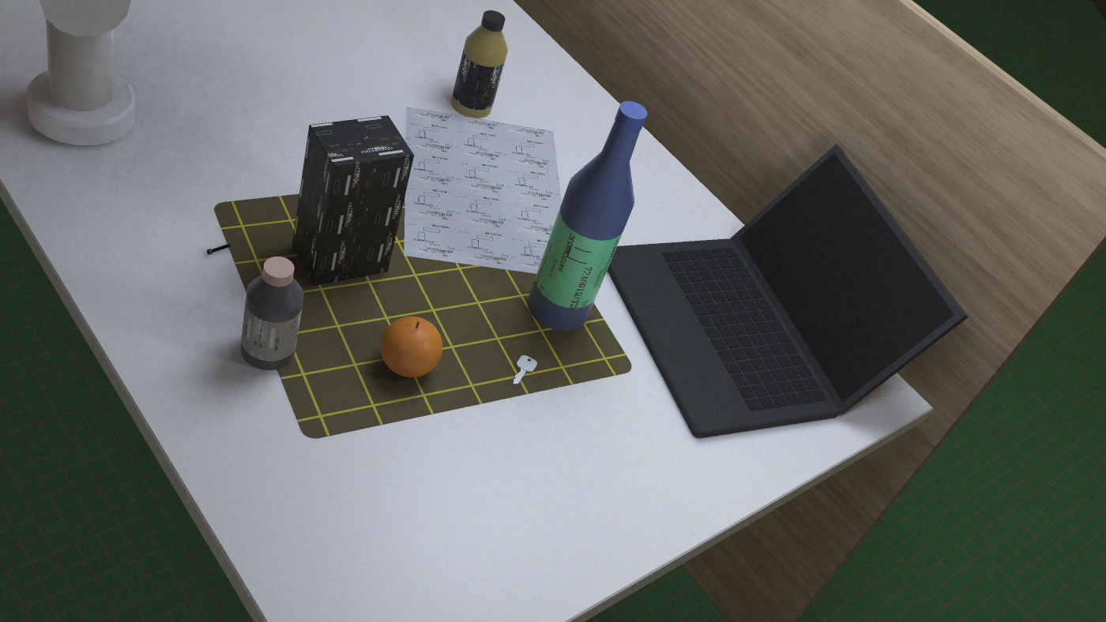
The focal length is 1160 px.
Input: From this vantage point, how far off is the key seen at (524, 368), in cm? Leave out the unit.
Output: 132
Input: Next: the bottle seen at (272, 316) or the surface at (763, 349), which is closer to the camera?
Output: bottle seen at (272, 316)
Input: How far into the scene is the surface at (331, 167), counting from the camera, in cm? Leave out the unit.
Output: 121
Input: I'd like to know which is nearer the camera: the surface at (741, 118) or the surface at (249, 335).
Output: surface at (249, 335)
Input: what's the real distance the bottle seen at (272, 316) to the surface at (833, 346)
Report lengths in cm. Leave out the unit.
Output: 68
